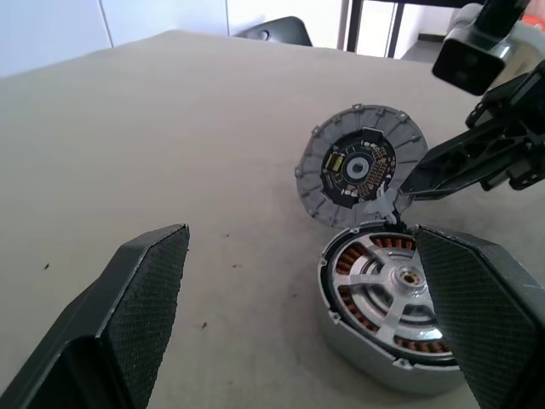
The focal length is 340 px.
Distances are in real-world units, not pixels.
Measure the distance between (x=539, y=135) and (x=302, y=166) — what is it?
0.13 m

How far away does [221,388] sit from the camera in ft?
0.47

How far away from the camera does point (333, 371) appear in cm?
15.0

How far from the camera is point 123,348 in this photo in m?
0.06

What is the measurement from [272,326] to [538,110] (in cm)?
18.0

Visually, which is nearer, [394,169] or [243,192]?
[394,169]

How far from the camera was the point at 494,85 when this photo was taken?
8.16 inches

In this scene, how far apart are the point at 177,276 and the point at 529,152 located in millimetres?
194

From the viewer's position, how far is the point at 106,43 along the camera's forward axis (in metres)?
0.67

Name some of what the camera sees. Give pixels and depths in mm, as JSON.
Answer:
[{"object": "silver spoked rotor", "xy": [400, 278], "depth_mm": 154}]

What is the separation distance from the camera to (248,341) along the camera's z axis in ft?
0.53

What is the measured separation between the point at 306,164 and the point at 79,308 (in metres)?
0.17

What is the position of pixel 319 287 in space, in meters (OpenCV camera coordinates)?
(0.023, 0.038, 0.158)

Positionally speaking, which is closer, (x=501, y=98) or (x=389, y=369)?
(x=389, y=369)

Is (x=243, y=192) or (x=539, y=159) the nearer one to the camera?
(x=539, y=159)

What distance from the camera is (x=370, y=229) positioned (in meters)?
0.18

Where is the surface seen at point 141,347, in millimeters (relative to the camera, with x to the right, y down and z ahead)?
(-27, 29, 69)

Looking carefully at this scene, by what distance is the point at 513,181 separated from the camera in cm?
19.4
